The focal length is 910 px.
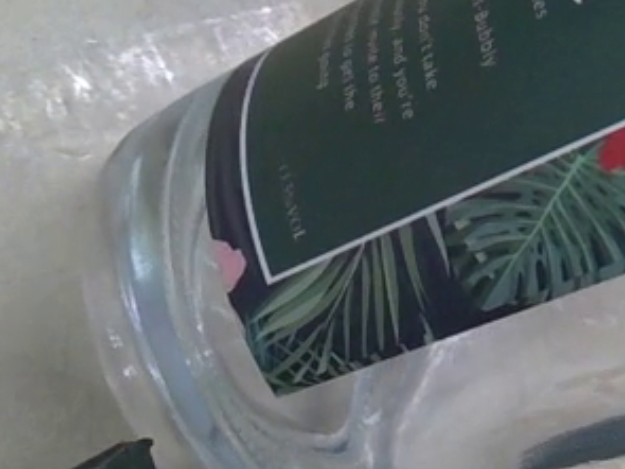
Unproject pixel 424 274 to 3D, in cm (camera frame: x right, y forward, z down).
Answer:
(1.5, 12.2, 0.5)

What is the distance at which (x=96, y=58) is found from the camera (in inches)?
8.49

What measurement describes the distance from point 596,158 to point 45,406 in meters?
0.15

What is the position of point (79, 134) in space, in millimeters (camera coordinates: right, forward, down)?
(-50, 215, -22)

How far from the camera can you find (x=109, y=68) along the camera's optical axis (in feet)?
0.71

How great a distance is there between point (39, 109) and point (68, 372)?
5.8 cm

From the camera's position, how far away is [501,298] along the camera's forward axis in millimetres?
118

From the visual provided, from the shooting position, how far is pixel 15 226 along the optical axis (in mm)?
210

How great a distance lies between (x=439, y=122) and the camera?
12.1 centimetres

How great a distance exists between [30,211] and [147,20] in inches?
1.98

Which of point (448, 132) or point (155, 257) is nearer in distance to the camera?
point (448, 132)

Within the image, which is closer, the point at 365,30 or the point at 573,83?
the point at 573,83

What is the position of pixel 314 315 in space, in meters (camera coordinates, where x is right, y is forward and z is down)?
(0.001, 0.134, 0.012)

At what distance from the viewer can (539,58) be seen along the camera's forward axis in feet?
0.37

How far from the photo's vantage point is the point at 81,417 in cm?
21.3

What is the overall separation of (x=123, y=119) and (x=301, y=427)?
0.335 feet

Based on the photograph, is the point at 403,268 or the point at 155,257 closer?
the point at 403,268

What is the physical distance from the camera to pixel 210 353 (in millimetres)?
146

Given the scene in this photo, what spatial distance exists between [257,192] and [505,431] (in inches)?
2.02

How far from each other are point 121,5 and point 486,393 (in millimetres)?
135

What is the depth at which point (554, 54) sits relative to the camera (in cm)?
11.2
